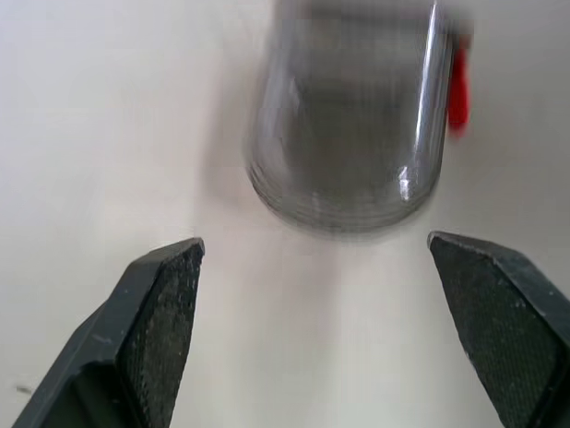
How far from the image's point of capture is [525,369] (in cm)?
6.4

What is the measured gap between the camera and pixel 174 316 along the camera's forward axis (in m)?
0.077

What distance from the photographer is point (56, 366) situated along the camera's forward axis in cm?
5.7

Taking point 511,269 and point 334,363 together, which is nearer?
point 511,269

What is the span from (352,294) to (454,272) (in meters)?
0.048

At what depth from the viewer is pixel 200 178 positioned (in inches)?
5.86

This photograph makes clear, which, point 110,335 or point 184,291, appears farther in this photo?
point 184,291

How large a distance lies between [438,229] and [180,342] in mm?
91

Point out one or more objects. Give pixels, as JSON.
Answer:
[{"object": "lid", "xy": [351, 128]}]

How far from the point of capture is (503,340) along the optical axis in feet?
0.227

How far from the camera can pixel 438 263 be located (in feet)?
0.321

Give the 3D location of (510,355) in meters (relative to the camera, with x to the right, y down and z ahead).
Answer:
(0.042, 0.027, 0.067)

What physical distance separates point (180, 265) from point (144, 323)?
0.073ft

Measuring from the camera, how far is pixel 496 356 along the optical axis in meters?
0.072

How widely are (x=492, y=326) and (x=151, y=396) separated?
6.7 centimetres

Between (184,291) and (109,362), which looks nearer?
(109,362)

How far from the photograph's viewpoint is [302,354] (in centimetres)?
12.7

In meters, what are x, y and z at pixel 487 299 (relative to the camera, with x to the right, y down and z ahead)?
(0.041, 0.017, 0.074)
